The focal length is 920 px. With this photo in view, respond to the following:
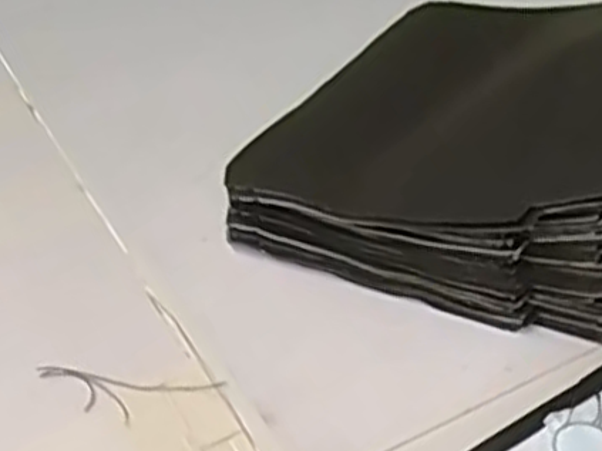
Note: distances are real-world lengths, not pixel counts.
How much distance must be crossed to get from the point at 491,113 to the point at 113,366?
0.22 metres

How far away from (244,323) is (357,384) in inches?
2.67

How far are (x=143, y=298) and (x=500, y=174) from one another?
0.18m

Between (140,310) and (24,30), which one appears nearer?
(140,310)

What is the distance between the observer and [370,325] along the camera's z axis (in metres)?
0.42

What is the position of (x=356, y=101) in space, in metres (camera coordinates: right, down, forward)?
(0.031, -0.069, 0.516)

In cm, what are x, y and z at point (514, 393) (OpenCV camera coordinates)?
(8.9, 7.0, 38.3)

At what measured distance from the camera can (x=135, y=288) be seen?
451 mm

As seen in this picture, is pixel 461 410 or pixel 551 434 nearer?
pixel 551 434

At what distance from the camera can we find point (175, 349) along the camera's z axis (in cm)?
41.3

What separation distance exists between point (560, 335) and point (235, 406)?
14.7 cm

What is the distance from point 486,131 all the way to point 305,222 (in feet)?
0.33

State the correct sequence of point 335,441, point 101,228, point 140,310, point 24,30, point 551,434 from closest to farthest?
1. point 551,434
2. point 335,441
3. point 140,310
4. point 101,228
5. point 24,30

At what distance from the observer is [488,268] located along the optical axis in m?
0.41

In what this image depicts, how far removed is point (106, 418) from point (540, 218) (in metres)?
0.20

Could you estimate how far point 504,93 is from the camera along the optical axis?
0.47m

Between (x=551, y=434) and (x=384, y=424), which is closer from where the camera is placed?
(x=551, y=434)

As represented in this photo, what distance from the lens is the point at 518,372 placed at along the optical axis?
15.52 inches

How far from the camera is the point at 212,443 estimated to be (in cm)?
37.2

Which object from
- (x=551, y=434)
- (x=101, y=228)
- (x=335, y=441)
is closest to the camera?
(x=551, y=434)

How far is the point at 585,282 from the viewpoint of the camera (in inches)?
15.43

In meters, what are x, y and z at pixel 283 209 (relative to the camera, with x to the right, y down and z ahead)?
(-0.008, -0.008, 0.450)

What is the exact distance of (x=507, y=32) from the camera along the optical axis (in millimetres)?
536
